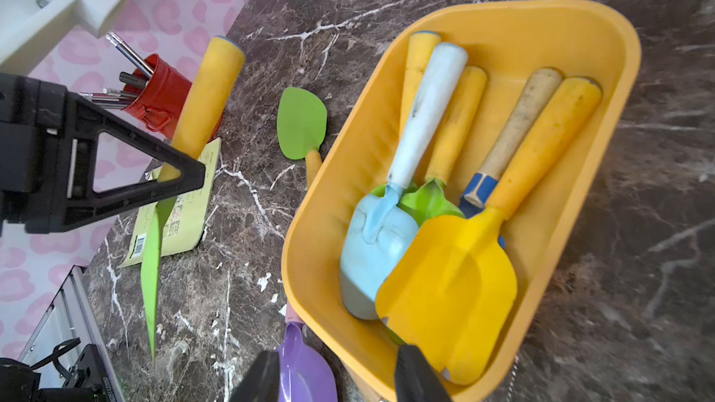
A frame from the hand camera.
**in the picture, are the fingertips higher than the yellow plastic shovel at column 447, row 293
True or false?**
False.

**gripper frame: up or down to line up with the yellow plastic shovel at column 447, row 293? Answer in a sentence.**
For pointing at the yellow plastic shovel at column 447, row 293, the required vertical shift in the gripper's frame is down.

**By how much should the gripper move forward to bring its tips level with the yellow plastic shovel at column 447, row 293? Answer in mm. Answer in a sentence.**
Along the gripper's pointing direction, the yellow plastic shovel at column 447, row 293 lies ahead of the fingertips by 88 mm.

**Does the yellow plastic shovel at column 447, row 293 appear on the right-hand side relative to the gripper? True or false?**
true

